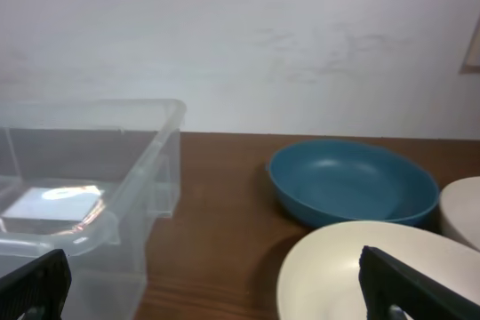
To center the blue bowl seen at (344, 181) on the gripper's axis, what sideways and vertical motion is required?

Shift 195 mm to the right and 131 mm down.

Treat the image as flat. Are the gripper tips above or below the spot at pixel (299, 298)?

The gripper tips appear above the spot at pixel (299, 298) in the image.

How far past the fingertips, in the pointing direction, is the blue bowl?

About 294 mm along the axis.

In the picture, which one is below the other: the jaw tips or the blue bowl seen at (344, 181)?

In the picture, the jaw tips are below the blue bowl seen at (344, 181).

